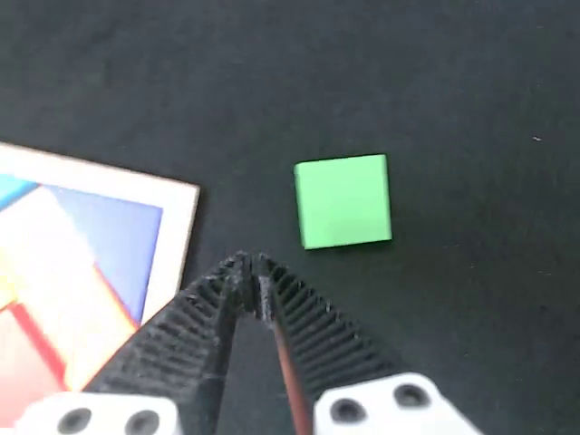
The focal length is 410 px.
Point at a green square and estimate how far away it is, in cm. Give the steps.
Pixel: (344, 200)
Edges: (339, 158), (348, 245)
Apparent size = √((348 - 339)² + (245 - 158)²) = 87 px
Real size ≈ 3.6 cm
Distance = focal length · real size / apparent size = 410 · 3.6 / 87 = 17.0 cm
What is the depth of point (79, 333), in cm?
17.3
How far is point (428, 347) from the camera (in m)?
0.18
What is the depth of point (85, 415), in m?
0.07
